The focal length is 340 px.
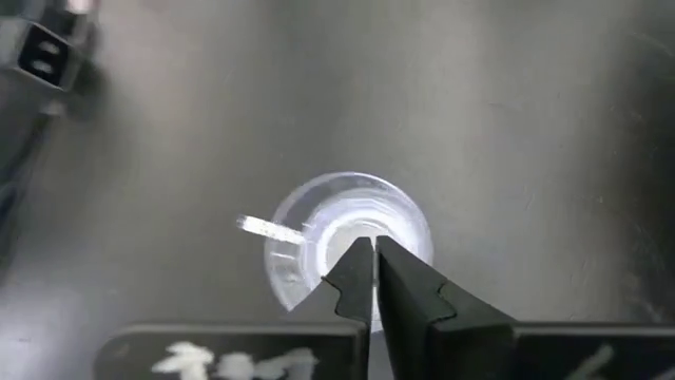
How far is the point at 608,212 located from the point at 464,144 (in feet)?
0.328

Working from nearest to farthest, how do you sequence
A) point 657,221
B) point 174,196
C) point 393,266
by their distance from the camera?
1. point 393,266
2. point 657,221
3. point 174,196

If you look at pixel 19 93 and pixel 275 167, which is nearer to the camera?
pixel 275 167

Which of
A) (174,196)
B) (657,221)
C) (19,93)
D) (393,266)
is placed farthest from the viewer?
(19,93)

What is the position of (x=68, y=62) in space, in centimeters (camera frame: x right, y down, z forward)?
(-25.1, -11.8, 31.2)

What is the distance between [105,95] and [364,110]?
0.790ft

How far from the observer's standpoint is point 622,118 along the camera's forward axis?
229mm

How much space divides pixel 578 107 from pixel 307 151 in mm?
196

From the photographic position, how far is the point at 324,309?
0.201ft

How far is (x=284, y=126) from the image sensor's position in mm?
272

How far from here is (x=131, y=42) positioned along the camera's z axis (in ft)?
1.047

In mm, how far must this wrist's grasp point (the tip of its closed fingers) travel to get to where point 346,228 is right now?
136

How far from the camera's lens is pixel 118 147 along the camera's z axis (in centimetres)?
29.6

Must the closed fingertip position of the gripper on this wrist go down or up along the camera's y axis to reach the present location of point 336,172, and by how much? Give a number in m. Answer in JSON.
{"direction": "up", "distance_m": 0.032}

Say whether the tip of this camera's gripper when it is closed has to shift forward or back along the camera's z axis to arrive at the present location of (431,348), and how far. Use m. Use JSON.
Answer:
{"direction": "back", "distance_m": 0.055}

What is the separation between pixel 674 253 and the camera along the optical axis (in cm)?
20.7

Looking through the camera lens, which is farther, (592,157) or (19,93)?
(19,93)

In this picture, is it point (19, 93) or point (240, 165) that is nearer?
point (240, 165)

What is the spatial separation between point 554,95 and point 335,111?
0.158 meters

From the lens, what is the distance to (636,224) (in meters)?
0.214

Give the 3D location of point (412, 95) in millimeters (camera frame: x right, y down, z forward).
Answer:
(57, -72, 259)

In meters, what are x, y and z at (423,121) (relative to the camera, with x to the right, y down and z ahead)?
(0.063, -0.051, 0.253)

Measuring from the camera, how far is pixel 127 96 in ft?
1.005

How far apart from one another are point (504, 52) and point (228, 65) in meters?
0.224

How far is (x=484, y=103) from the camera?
248mm

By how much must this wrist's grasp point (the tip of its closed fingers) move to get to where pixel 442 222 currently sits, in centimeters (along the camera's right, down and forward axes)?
(6.1, 0.4, 12.6)

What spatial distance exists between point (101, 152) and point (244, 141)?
0.135 meters
